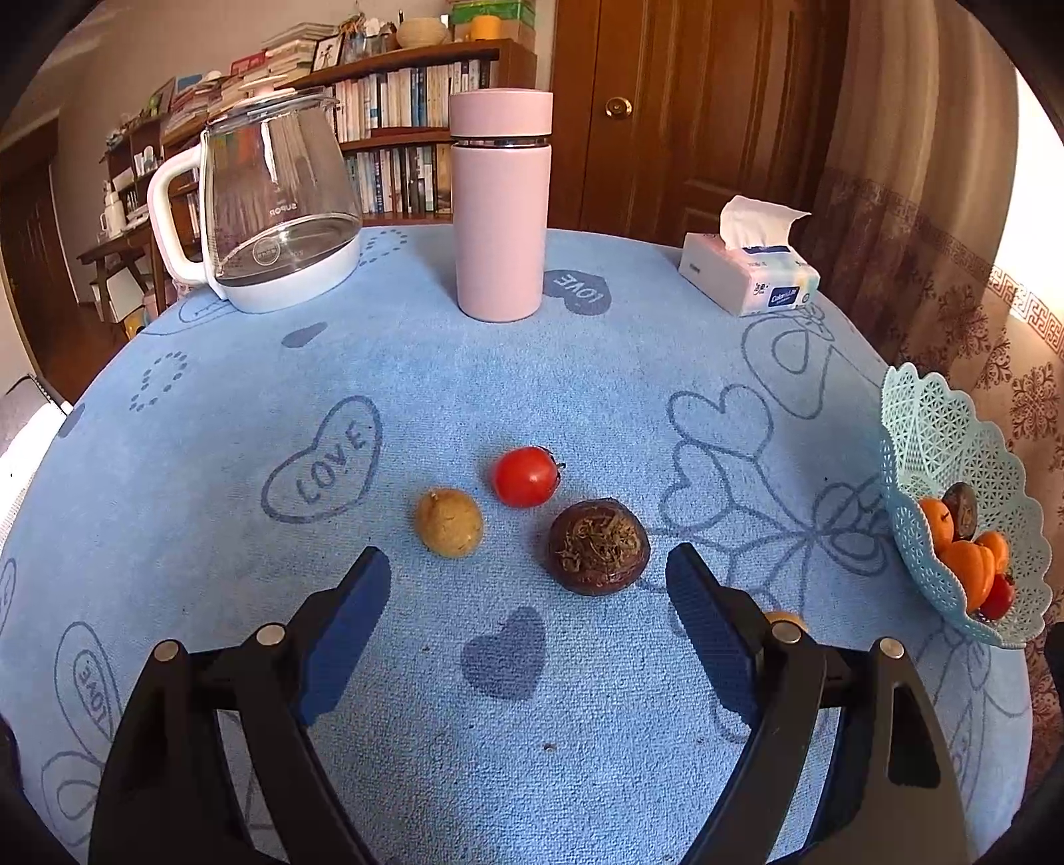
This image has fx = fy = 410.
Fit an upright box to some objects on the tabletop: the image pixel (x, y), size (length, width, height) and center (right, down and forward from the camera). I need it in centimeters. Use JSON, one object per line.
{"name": "dark brown mushroom", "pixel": [596, 547], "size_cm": [3.7, 3.3, 2.1], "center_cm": [2.5, 4.6, 15.1]}
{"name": "small brown potato", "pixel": [449, 522], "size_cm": [2.4, 2.2, 2.1], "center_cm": [-3.2, 3.7, 15.4]}
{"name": "red cherry tomato", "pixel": [523, 477], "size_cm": [2.7, 2.0, 2.1], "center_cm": [-0.2, 2.1, 17.3]}

